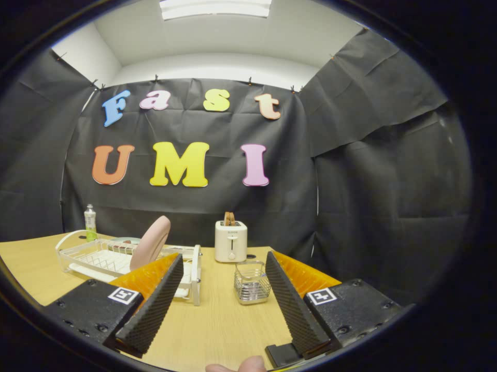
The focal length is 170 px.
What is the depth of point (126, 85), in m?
0.922
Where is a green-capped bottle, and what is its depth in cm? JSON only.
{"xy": [90, 222], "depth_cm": 57.8}
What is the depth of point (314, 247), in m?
0.939
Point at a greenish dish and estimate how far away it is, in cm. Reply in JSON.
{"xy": [124, 239], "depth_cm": 72.0}
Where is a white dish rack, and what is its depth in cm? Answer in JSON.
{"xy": [98, 258], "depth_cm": 41.3}
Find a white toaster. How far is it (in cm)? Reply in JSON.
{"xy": [230, 240], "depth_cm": 59.6}
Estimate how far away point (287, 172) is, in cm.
101.8
